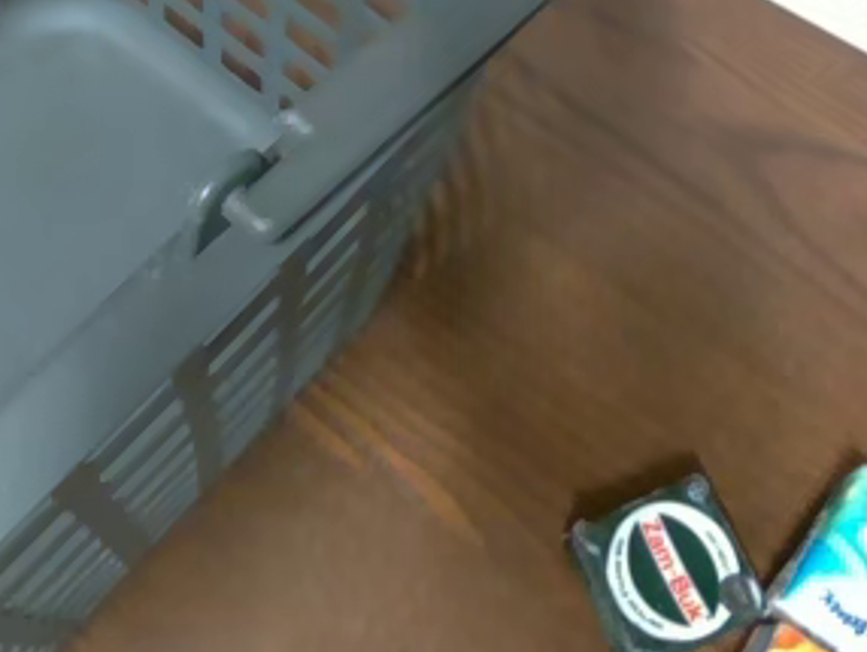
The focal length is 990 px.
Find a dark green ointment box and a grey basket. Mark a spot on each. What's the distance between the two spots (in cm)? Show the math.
Dark green ointment box: at (665, 562), depth ~ 40.1 cm
Grey basket: at (65, 37), depth ~ 46.8 cm
Gap across the image ~ 35.6 cm
Depth gap = 46.8 - 40.1 = 6.7 cm
Total distance = sqrt(gap across the image**2 + depth gap**2) = sqrt(35.6**2 + 6.7**2) = 36.2 cm
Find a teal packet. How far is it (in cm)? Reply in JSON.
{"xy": [865, 577], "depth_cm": 39.9}
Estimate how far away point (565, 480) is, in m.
0.434
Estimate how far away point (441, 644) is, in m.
0.404
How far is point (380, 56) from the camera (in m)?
0.171
